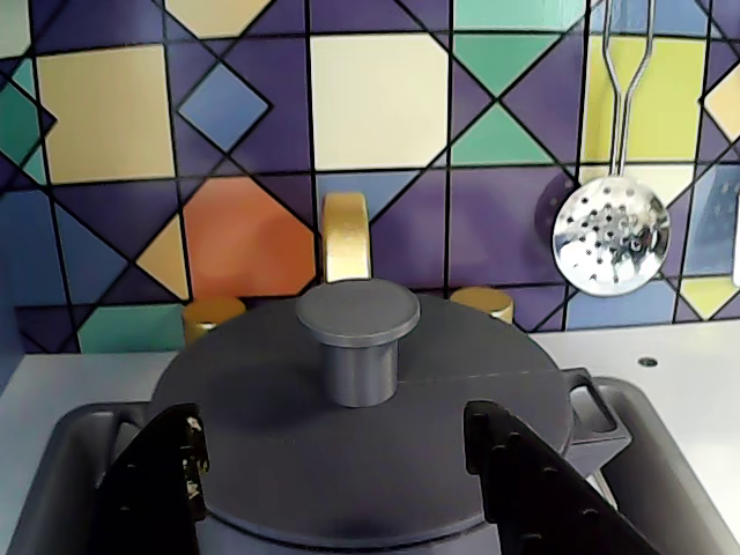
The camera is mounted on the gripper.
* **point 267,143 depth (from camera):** 30.8 cm
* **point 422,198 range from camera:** 32.5 cm
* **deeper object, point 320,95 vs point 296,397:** point 320,95
